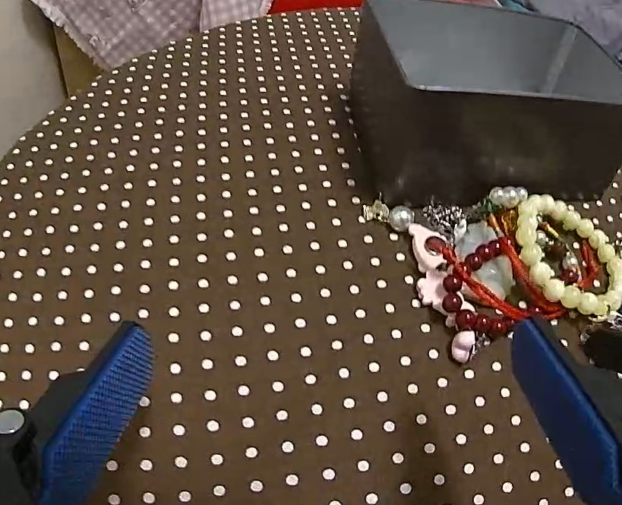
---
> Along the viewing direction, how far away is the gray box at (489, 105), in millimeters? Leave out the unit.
171
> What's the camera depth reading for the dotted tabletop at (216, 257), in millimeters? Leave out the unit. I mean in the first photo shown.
190
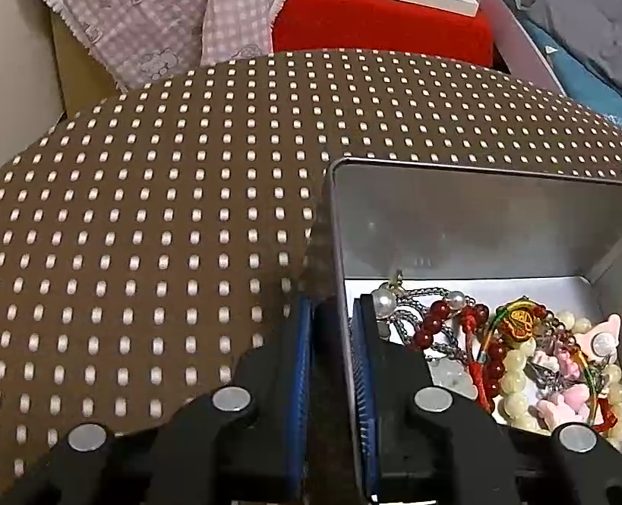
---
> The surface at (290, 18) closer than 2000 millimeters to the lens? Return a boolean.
true
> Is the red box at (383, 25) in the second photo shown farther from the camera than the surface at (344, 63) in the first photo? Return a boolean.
true
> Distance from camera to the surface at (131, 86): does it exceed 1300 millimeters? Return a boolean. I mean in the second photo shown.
false
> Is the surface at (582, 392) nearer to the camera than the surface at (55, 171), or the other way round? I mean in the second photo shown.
surface at (582, 392)
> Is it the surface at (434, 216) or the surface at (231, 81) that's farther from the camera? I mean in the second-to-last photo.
surface at (231, 81)
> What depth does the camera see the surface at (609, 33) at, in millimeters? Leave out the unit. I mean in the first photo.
938
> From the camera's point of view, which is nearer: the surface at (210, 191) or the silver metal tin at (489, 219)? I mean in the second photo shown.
silver metal tin at (489, 219)
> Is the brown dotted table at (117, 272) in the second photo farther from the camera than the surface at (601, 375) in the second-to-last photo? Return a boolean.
true
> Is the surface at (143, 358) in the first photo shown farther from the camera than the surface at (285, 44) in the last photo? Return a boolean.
false
